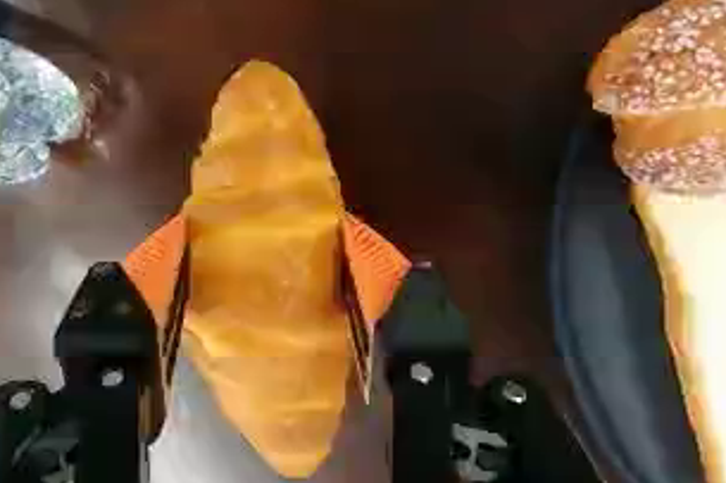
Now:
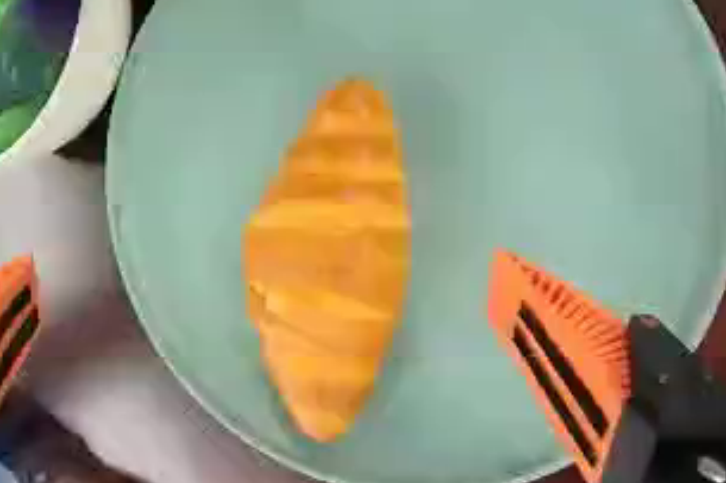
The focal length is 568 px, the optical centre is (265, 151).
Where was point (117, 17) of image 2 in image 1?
out of view
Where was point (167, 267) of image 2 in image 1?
out of view
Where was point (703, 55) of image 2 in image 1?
out of view
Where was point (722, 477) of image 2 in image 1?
on the gripper
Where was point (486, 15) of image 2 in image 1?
out of view
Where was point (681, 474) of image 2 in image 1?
on the gripper
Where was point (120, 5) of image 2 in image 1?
out of view
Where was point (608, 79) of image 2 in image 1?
out of view
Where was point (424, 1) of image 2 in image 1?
out of view
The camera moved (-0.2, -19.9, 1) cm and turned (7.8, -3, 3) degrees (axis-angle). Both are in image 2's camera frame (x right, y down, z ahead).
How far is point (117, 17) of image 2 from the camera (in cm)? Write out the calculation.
Same point in image 1: out of view, so can't triangulate
Depth by eye ≈ 26.5 cm
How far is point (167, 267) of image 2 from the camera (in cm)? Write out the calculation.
Same point in image 1: out of view, so can't triangulate
Depth by eye ≈ 27.1 cm
